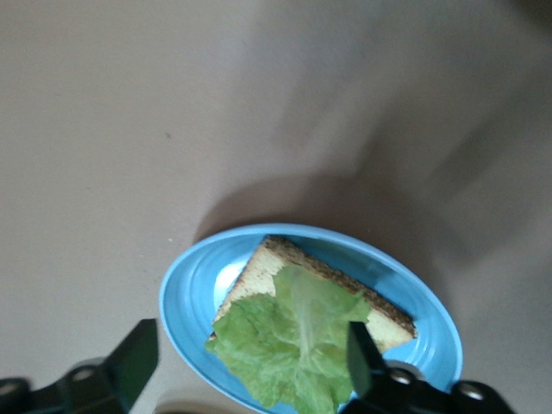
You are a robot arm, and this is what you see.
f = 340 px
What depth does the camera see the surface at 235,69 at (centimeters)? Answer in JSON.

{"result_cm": 16.5}

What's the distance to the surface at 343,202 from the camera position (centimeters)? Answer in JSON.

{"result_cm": 18.6}

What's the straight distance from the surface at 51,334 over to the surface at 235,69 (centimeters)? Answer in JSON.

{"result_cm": 36.4}

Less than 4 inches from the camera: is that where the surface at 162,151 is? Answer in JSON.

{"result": false}

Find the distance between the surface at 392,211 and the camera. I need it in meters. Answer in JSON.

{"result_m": 0.181}

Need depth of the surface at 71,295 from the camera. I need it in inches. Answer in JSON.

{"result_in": 12.2}

